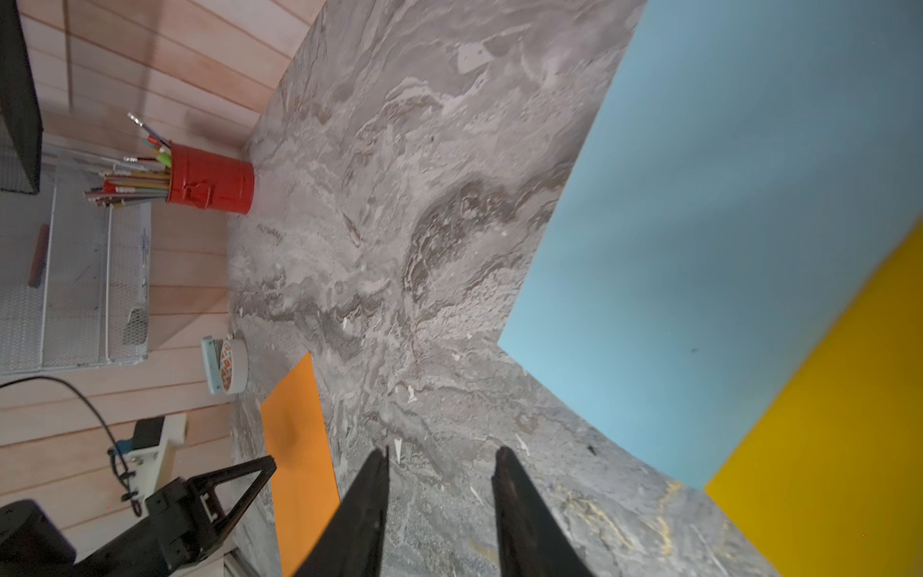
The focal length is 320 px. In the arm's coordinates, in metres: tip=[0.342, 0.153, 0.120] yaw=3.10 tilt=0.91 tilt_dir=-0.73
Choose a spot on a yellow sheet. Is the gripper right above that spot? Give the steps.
Yellow sheet: pixel (824, 449)
Spot straight below the gripper: (592, 396)
Error right in the picture ~ 0.082 m
Error up in the picture ~ -0.002 m
Picture right, in the arm's axes = (cos(yaw), sin(yaw)) = (cos(3.10), sin(3.10)) = (-0.999, 0.042)
Picture up, in the arm's axes = (-sin(yaw), cos(yaw)) = (-0.042, -0.999)
Move = error right * picture right + error up * picture up = 0.082 * (-0.999, 0.042) + (-0.002) * (-0.042, -0.999) = (-0.082, 0.005) m
Goal = tip + move = (0.342, 0.153) + (-0.082, 0.005) = (0.260, 0.158) m
Length of the move = sqrt((-0.082)**2 + 0.005**2) = 0.082 m
Lined up (within 0.02 m)? 0.082 >= 0.02, so no
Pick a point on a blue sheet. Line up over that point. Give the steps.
Blue sheet: pixel (698, 225)
Spot straight below the gripper: (592, 396)
Error right in the picture ~ 0.049 m
Error up in the picture ~ 0.079 m
Picture right, in the arm's axes = (cos(yaw), sin(yaw)) = (cos(3.10), sin(3.10)) = (-0.999, 0.042)
Picture up, in the arm's axes = (-sin(yaw), cos(yaw)) = (-0.042, -0.999)
Move = error right * picture right + error up * picture up = 0.049 * (-0.999, 0.042) + 0.079 * (-0.042, -0.999) = (-0.052, -0.077) m
Goal = tip + move = (0.342, 0.153) + (-0.052, -0.077) = (0.290, 0.076) m
Length of the move = sqrt((-0.052)**2 + (-0.077)**2) = 0.093 m
Lined up to begin with (within 0.02 m)? 0.093 >= 0.02, so no
